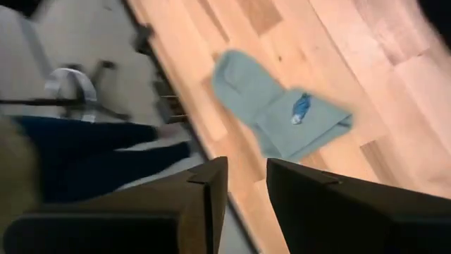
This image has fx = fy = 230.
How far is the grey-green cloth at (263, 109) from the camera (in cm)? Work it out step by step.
Real size ≈ 21.8 cm
Opposite edges: (212, 81), (324, 144)
Size in pixels = √((324 - 212)² + (144 - 81)²) = 129 px
Depth = focal length · real size / size in pixels = 230 · 21.8 / 129 = 38.9 cm
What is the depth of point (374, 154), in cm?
32.7
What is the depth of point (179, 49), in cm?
44.0
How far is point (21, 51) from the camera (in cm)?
202.4
